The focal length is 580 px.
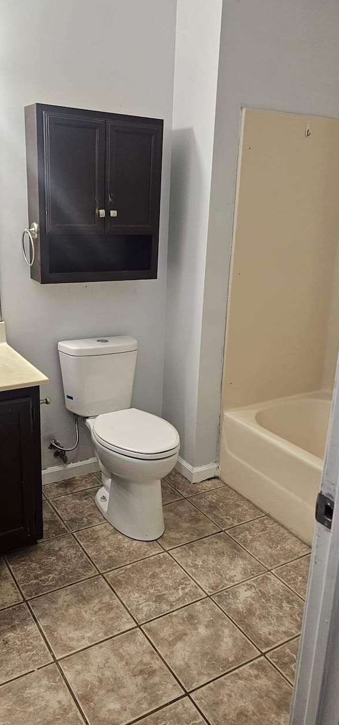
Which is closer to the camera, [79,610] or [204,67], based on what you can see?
[79,610]

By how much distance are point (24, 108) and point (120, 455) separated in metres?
1.47

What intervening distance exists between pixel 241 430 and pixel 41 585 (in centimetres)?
119

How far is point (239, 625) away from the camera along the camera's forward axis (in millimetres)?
2004

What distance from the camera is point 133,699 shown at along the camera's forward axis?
1.70 m

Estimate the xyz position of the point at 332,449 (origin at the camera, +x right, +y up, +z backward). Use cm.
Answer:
(28, -15, -98)

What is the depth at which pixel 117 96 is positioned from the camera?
2.58 meters

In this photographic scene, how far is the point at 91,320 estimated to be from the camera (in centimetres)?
279

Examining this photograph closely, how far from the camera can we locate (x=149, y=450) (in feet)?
7.55

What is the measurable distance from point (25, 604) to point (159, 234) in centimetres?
176

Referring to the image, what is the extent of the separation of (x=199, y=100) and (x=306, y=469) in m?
1.69

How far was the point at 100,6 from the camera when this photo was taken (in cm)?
244

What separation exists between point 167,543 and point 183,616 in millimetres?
442

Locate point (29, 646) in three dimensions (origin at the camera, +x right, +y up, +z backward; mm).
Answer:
(-458, -931, -1869)

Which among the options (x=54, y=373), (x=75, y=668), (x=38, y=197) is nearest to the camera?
(x=75, y=668)

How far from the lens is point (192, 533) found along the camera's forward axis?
253 cm

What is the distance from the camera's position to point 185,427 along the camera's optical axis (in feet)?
9.76

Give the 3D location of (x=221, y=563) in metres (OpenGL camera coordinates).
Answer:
(0.21, -0.82, -2.33)

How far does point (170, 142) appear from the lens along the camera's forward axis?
2765mm

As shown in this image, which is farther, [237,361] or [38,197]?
[237,361]

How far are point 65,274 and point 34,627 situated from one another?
1.38 meters

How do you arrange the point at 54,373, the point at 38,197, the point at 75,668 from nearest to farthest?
the point at 75,668, the point at 38,197, the point at 54,373
